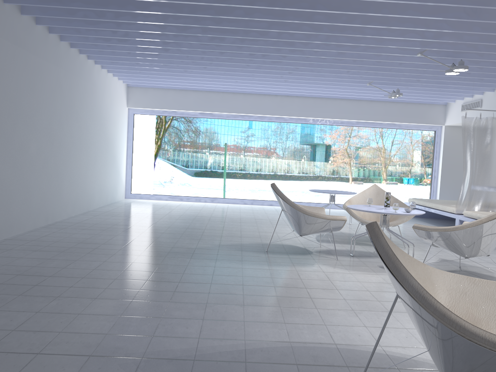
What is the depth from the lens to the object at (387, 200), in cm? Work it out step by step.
Edge pixels: (388, 192), (386, 207)
True size parallel to the image plane ≈ 17.4 cm
Apparent size = √((388 − 386)² + (207 − 192)²) = 15 px
Focal length ≈ 430 px
Depth = focal length × true size ÷ apparent size = 430 × 17.4 ÷ 15 = 498.8 cm
